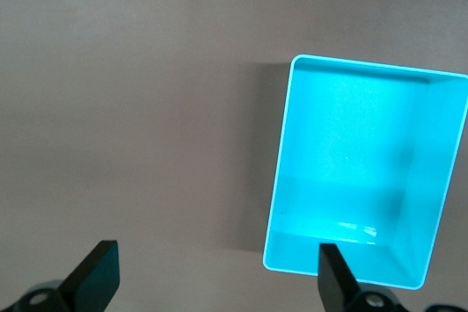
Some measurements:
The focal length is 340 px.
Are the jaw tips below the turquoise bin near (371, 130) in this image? yes
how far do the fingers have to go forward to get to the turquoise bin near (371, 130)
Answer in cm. about 37.2 cm
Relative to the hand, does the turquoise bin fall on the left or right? right
